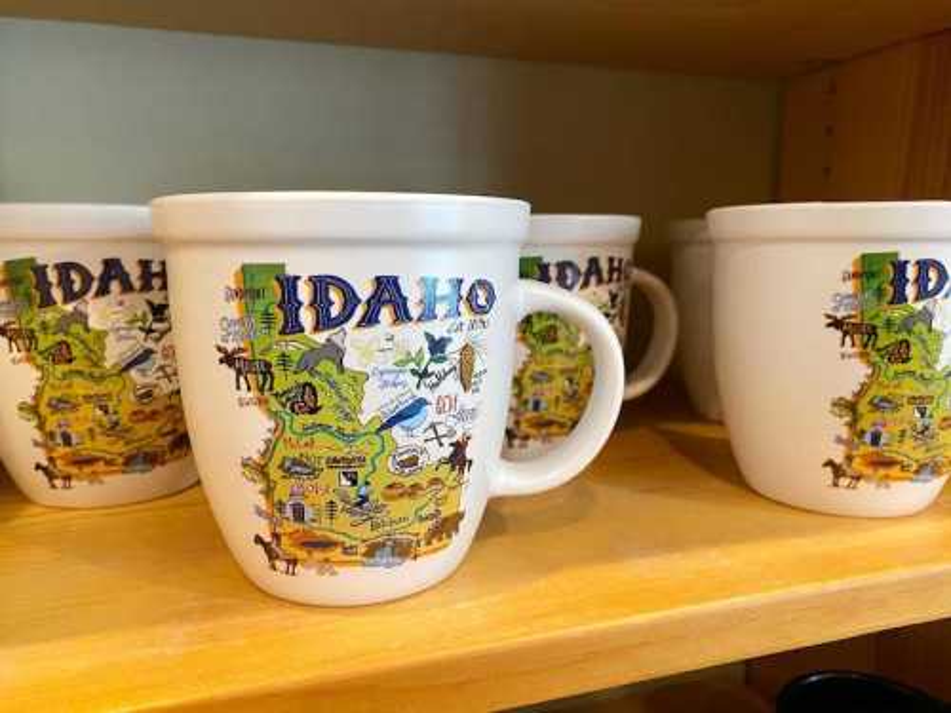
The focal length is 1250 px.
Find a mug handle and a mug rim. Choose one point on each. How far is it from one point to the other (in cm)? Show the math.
Mug handle: at (594, 411), depth: about 37.7 cm
Mug rim: at (337, 217), depth: about 30.8 cm
Offset across the image: about 8.6 cm
Depth offset = 37.7 - 30.8 = 6.9 cm
Total distance = sqrt(offset across the image^2 + depth offset^2) = sqrt(8.6^2 + 6.9^2) = 11.0 cm
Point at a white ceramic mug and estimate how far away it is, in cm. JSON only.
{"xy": [358, 379], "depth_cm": 32.0}
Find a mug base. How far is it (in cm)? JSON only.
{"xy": [354, 586], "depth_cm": 33.8}
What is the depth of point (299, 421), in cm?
32.4
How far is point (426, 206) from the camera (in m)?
0.315
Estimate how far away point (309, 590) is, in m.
0.339
